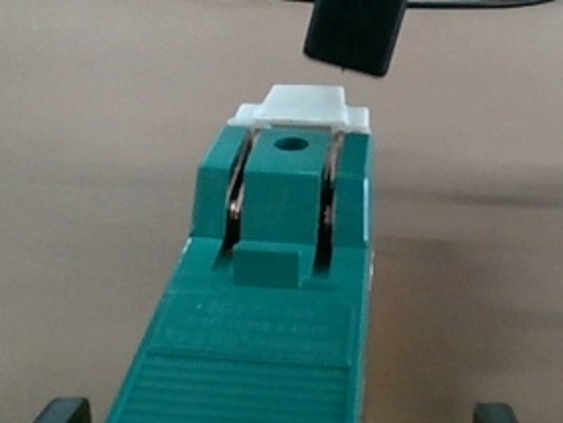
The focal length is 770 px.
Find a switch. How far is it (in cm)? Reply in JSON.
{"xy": [253, 372], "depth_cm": 14.4}
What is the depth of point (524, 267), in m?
0.24
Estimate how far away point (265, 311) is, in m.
0.16
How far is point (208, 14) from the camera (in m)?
0.50
